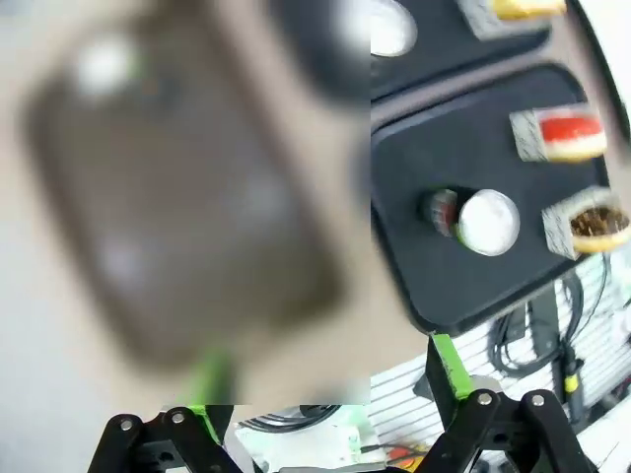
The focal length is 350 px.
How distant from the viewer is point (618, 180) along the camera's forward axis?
1.279 feet

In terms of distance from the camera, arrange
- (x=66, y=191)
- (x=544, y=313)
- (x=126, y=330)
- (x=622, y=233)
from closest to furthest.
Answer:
(x=622, y=233)
(x=66, y=191)
(x=126, y=330)
(x=544, y=313)

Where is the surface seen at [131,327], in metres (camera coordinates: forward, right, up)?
(0.392, -0.236, -0.091)

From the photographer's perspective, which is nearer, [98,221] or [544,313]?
[98,221]

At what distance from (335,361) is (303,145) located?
0.833 ft

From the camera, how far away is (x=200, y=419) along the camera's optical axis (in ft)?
0.30

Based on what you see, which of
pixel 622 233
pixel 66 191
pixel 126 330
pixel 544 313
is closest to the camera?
pixel 622 233

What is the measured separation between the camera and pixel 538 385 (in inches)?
25.53

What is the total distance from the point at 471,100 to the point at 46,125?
0.51 meters

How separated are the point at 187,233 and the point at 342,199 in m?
0.17

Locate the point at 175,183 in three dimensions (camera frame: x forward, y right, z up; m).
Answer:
(0.354, -0.158, 0.076)

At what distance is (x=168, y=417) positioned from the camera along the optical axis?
3.56 inches

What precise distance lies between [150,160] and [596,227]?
1.655 ft

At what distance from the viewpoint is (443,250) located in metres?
0.39

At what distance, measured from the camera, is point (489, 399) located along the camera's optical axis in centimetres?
9.0

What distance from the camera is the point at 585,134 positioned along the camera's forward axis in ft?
0.90

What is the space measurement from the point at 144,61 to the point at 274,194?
21.4 centimetres

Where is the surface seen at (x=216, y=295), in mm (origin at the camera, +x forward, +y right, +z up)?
(388, -120, -46)

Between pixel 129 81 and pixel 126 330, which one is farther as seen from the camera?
pixel 126 330

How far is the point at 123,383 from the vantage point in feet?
1.36

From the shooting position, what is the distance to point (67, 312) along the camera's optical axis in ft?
1.26

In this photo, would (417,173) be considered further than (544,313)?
No
